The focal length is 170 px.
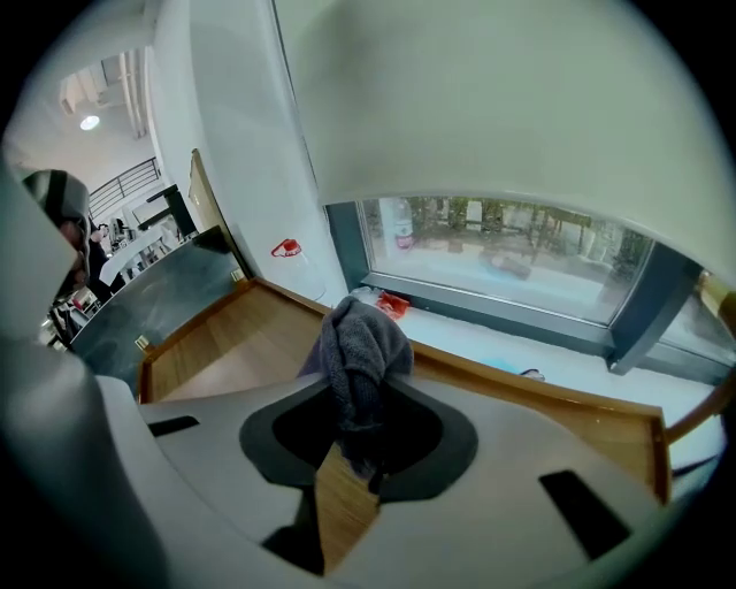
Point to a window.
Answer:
(519, 259)

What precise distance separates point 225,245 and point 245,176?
157 millimetres

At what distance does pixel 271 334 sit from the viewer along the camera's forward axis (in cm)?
21.4

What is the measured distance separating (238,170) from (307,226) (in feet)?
0.736

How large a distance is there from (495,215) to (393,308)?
1.471 feet

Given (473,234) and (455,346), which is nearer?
(455,346)

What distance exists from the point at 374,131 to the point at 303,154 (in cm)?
23.2

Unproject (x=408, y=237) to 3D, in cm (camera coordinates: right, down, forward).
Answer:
(17.0, -21.4, 68.5)

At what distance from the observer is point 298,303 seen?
0.813 feet

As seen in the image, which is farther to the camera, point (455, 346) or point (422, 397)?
point (455, 346)

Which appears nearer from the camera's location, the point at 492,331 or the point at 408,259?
the point at 492,331

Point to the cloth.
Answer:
(359,357)

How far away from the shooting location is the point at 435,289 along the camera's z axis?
567mm

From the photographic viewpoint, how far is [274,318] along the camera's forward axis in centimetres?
24.0

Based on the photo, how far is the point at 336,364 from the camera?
3.64 inches

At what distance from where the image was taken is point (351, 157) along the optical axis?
1.022 feet

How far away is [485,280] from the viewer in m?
0.558

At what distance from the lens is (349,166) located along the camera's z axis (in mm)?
328

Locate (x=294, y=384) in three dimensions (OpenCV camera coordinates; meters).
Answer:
(-0.039, 0.052, 0.083)
